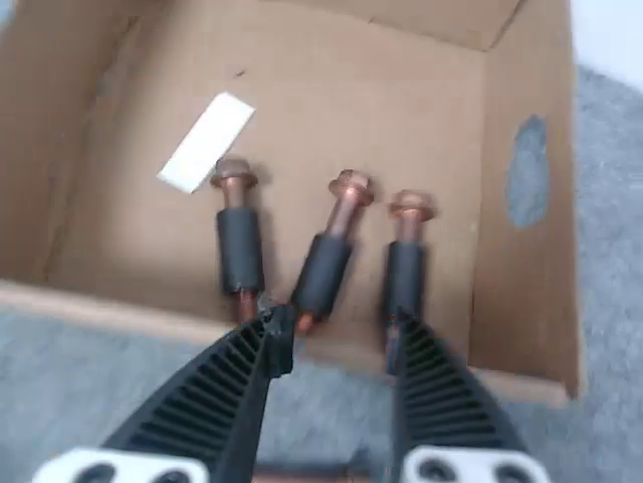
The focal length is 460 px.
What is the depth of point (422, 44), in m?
0.24
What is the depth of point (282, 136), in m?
0.22
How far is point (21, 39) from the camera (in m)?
0.14
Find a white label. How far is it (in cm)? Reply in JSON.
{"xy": [206, 141], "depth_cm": 21.2}
